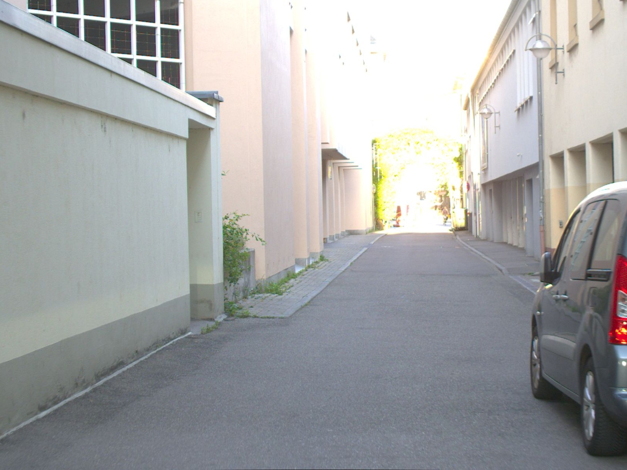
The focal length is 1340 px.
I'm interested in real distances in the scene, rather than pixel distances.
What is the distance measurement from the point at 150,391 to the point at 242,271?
846 cm

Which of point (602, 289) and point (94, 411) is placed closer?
point (602, 289)

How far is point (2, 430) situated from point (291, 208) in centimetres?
1863

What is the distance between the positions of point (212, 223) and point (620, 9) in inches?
324

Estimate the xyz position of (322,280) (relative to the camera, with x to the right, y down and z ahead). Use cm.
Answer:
(20, 96, 2865)

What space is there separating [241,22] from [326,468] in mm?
17221

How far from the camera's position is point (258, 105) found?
24488 millimetres

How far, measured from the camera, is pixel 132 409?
413 inches

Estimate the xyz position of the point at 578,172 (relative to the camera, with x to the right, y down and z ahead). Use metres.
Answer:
(5.60, -1.30, 28.39)

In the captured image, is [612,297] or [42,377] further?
[42,377]

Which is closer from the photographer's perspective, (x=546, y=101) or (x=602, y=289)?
(x=602, y=289)

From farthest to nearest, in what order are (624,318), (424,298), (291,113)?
1. (291,113)
2. (424,298)
3. (624,318)

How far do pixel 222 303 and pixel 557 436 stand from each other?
9.80 meters

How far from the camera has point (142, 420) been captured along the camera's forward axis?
10007mm

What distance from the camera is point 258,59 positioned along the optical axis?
80.3 ft

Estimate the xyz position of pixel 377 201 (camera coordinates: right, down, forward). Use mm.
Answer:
(3663, -1933, 76777)

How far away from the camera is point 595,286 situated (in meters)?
8.49

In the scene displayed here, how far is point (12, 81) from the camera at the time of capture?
9.18 metres

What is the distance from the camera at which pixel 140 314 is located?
43.5ft

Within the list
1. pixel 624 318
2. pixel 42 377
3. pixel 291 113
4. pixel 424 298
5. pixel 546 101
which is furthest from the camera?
pixel 546 101

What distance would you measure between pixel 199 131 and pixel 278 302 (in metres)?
5.79

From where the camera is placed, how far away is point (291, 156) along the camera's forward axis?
27470mm

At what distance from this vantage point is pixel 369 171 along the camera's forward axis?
7672cm
